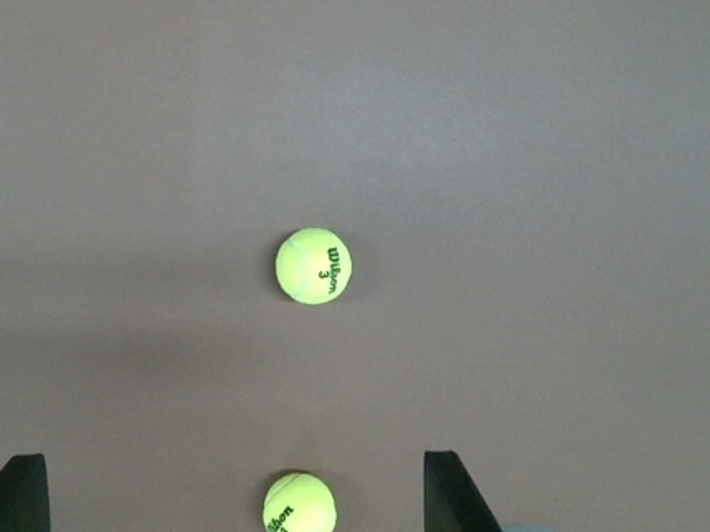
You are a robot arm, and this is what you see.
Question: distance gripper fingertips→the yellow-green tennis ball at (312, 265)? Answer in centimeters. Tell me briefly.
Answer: Around 38.8 cm to the yellow-green tennis ball at (312, 265).

